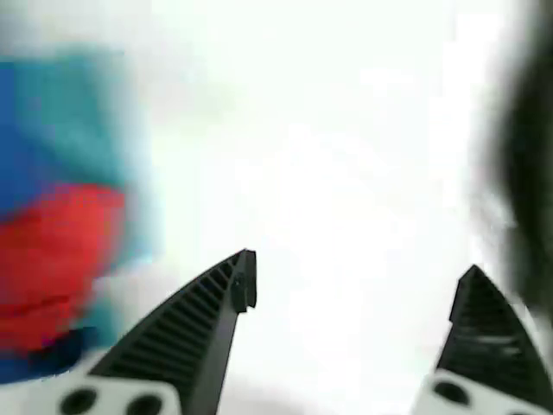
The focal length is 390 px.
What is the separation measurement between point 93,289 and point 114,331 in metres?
0.038

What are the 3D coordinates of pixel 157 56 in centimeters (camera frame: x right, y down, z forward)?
(-5.6, -7.2, 18.7)

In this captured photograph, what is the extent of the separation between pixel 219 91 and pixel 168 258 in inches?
3.85

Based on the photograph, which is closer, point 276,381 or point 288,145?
point 288,145

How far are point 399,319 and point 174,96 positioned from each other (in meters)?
0.183

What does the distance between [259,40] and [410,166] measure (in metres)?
0.100

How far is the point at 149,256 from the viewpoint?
0.224 meters

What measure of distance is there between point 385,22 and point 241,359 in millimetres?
209

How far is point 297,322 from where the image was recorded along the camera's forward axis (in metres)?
0.241

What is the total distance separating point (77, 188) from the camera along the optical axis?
19.0cm

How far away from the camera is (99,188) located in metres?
0.197

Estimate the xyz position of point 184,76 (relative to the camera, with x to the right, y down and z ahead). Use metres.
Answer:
(-0.044, -0.064, 0.190)

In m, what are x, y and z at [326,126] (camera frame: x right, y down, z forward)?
(0.026, -0.041, 0.198)

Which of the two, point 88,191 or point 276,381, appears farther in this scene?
point 276,381

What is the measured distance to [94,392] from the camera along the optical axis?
0.072 meters

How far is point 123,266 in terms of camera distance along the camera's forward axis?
0.225 metres

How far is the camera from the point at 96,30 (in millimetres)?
184

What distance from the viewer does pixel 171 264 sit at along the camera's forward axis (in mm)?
226

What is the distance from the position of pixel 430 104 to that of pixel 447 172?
38 millimetres

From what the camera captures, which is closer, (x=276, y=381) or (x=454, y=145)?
(x=454, y=145)

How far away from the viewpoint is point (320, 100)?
194 mm
